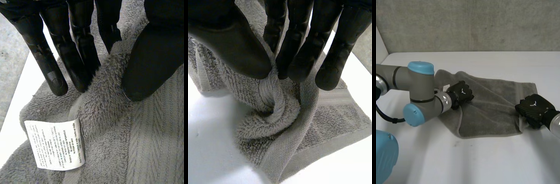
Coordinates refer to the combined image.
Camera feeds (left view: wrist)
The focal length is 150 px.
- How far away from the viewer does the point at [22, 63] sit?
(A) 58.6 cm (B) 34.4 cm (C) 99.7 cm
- A
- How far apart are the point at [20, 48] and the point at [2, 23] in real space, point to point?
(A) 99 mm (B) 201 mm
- A
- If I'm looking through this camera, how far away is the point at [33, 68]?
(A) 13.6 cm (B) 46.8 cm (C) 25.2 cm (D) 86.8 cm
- B
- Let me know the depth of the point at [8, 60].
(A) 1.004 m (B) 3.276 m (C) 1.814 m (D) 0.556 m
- D
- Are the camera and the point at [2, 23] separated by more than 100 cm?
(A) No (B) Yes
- A
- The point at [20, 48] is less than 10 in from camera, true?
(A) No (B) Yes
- A
